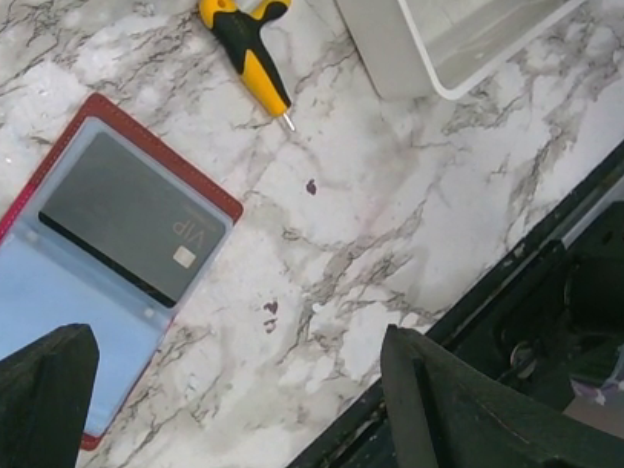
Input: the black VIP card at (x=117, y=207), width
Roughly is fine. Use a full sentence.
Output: The real-world width of the black VIP card at (x=117, y=207) is close to 2 inches.
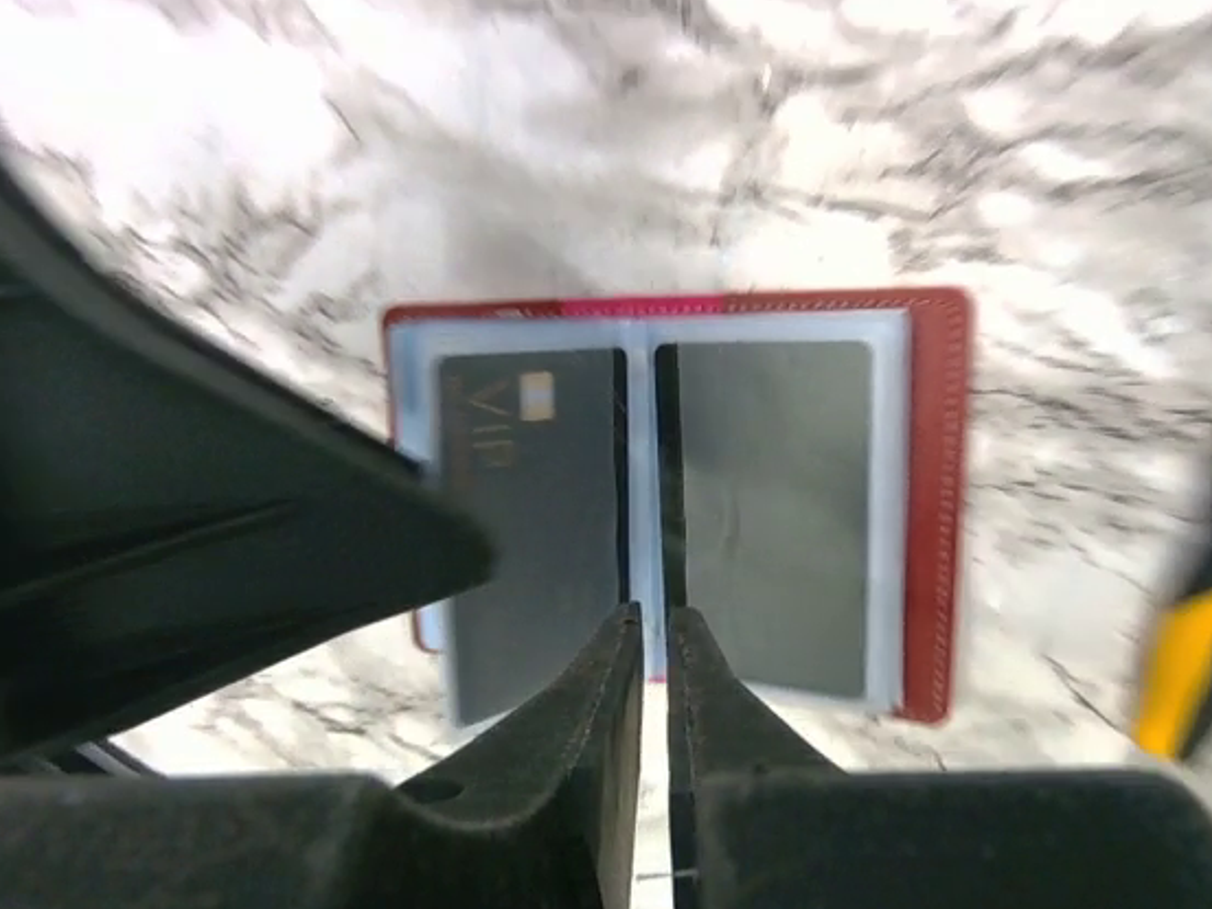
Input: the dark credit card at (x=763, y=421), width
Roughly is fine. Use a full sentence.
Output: The real-world width of the dark credit card at (x=763, y=421) is close to 2 inches.
